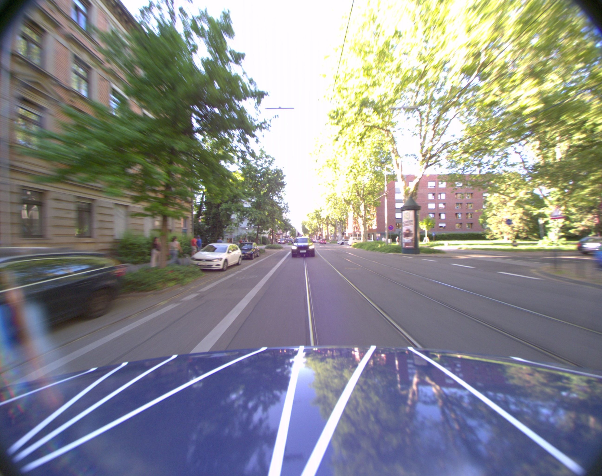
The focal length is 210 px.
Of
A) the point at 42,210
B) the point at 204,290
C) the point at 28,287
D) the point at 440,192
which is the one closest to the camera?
the point at 28,287

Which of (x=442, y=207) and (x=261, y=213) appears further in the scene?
(x=442, y=207)

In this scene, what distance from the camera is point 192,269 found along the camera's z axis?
30.4 feet

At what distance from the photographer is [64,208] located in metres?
9.58

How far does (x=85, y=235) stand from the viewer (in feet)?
37.2

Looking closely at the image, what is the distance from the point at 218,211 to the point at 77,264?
61.6 ft

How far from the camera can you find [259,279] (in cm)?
919

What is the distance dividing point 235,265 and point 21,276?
10950 millimetres

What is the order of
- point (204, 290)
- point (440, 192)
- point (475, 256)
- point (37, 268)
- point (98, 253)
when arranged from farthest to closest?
point (440, 192) → point (475, 256) → point (98, 253) → point (204, 290) → point (37, 268)

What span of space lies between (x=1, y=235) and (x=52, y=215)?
6.05 ft

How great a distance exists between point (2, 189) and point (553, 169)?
3714cm

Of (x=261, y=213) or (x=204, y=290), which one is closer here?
(x=204, y=290)

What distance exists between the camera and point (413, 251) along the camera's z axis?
18923 millimetres

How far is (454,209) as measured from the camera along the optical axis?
63.7 meters

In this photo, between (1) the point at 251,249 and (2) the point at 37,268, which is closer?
(2) the point at 37,268

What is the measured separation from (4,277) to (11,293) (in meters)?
0.27

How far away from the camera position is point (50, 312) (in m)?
3.62

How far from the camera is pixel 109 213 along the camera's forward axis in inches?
465

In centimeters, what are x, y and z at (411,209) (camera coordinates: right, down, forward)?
(976, -271, 1889)

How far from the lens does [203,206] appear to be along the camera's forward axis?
29518 millimetres

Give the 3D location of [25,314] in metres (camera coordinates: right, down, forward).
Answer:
(-4.31, 1.15, 3.30)

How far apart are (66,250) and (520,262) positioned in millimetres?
24524

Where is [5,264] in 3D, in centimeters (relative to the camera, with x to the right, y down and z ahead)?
(-480, 39, 341)
